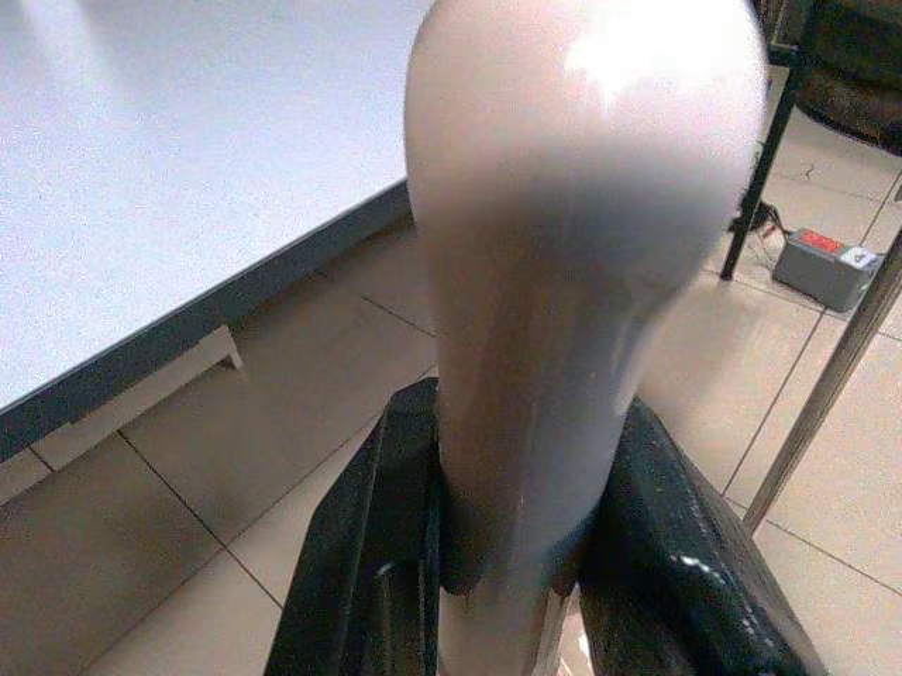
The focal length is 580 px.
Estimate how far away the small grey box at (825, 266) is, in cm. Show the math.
Real span ≈ 11.1 cm
Edge pixels: (810, 295), (838, 243)
Span in pixels = √((838 − 810)² + (295 − 243)²) = 59 px
Depth = focal length × real span ÷ span in pixels = 580 × 11.1 ÷ 59 = 109.1 cm
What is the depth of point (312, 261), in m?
0.214
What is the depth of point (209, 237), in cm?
20.0
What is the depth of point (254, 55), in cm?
33.0
